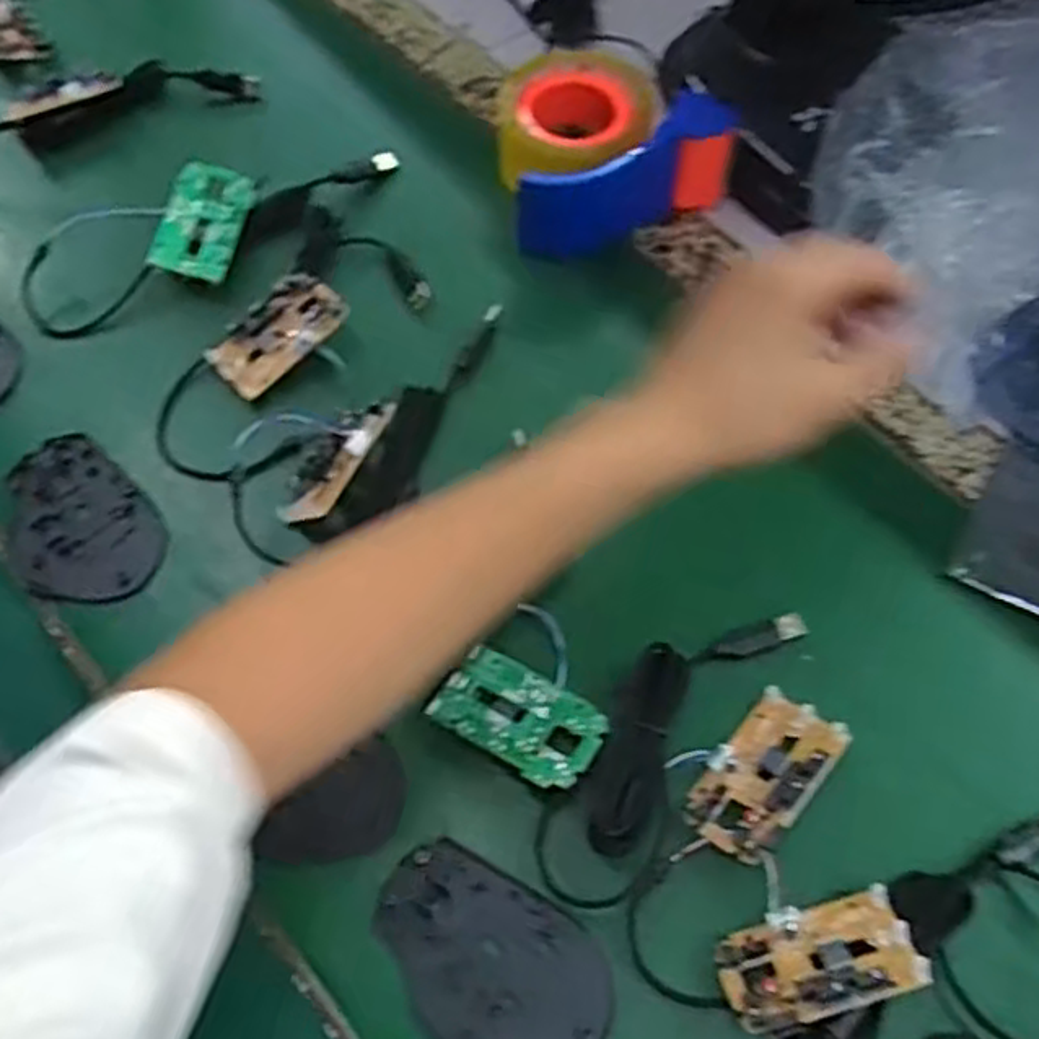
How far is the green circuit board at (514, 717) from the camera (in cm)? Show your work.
Edge pixels: (448, 674), (589, 766)
Actual size ≈ 8.0 cm
Size in pixels = √((589 − 448)² + (766 − 674)²) = 168 px
Focal length ≈ 990 px
Depth = focal length × actual size ÷ size in pixels = 990 × 8.0 ÷ 168 = 47.1 cm
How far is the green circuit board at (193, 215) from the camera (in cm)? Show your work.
Edge pixels: (223, 167), (181, 277)
Actual size ≈ 7.5 cm
Size in pixels = √((223 − 181)² + (277 − 167)²) = 118 px
Depth = focal length × actual size ÷ size in pixels = 990 × 7.5 ÷ 118 = 62.9 cm
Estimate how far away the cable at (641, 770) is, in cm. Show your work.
Edge pixels: (761, 619), (569, 906)
Actual size ≈ 16.3 cm
Size in pixels = √((761 − 569)² + (906 − 619)²) = 345 px
Depth = focal length × actual size ÷ size in pixels = 990 × 16.3 ÷ 345 = 46.8 cm
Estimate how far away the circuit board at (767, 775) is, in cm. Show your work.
Edge pixels: (793, 701), (683, 854)
Actual size ≈ 8.6 cm
Size in pixels = √((793 − 683)² + (854 − 701)²) = 188 px
Depth = focal length × actual size ÷ size in pixels = 990 × 8.6 ÷ 188 = 45.3 cm
